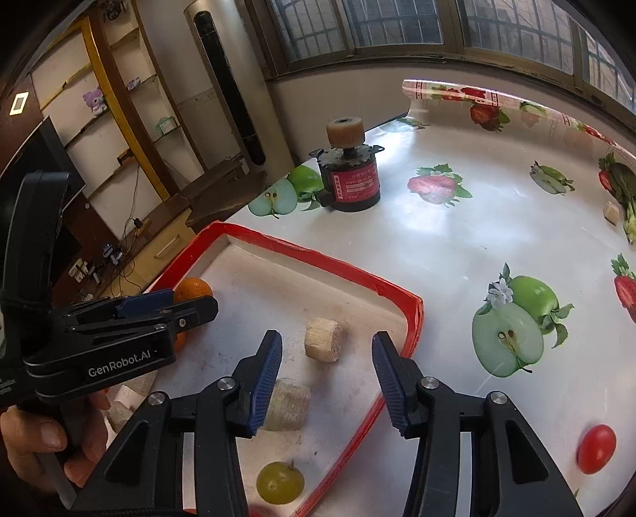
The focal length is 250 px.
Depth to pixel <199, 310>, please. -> 5.9 inches.
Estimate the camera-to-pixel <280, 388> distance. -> 4.5 inches.
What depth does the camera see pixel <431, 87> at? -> 10.8 inches.
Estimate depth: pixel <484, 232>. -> 7.3 inches.
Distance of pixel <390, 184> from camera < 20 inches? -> Yes.
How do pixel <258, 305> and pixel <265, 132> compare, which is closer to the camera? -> Pixel <258, 305>.
